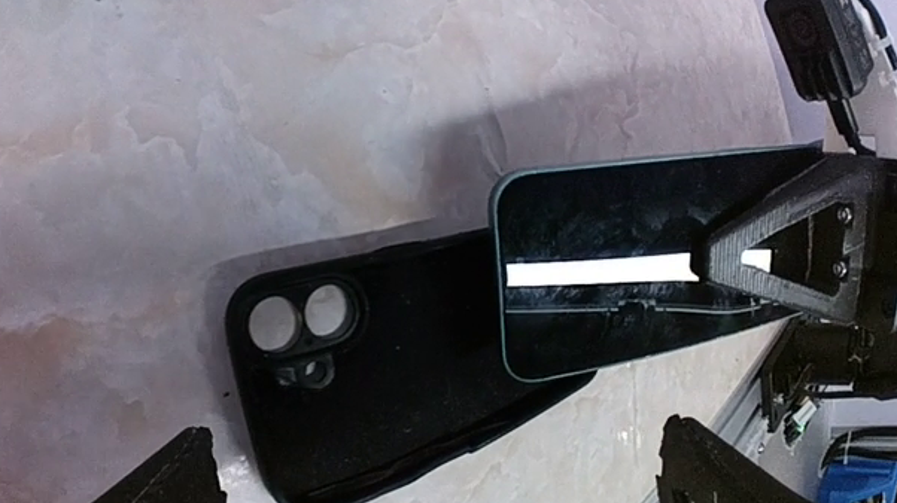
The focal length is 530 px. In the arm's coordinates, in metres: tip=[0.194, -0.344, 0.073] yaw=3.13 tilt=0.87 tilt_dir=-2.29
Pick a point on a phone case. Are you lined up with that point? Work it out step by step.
Phone case: pixel (386, 362)
Going straight down, the gripper lands at: (306, 402)
Offset right in the image: about 0.028 m
Offset up in the image: about 0.010 m
Image right, in the arm's axes = (cos(yaw), sin(yaw)) = (cos(3.13), sin(3.13)) = (-1.000, 0.012)
Image up, in the arm's axes = (-sin(yaw), cos(yaw)) = (-0.012, -1.000)
Move = offset right * image right + offset up * image up = 0.028 * (-1.000, 0.012) + 0.010 * (-0.012, -1.000) = (-0.028, -0.010) m
New position = tip + move = (0.194, -0.344) + (-0.028, -0.010) = (0.166, -0.354) m
Distance to move = sqrt((-0.028)^2 + (-0.010)^2) = 0.030 m
Lined up (within 0.02 m)? 0.030 >= 0.02, so no
